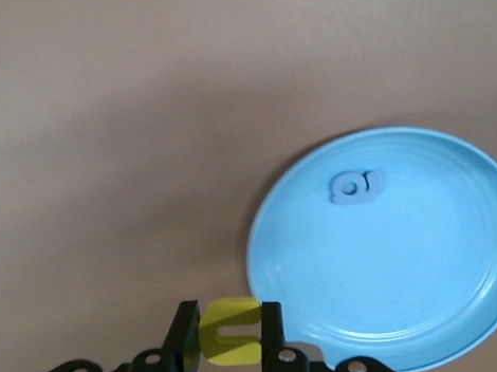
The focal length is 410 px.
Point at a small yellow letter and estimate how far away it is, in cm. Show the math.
Location: (232, 333)
Opposite edges: (229, 298), (229, 365)
Size in the image = 365 − 298 = 67 px
Real size ≈ 2.4 cm
Distance = focal length × real size / size in the image = 410 × 2.4 / 67 = 14.7 cm
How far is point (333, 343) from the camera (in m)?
0.327
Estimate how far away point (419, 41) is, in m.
0.269
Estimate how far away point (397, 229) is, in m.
0.306
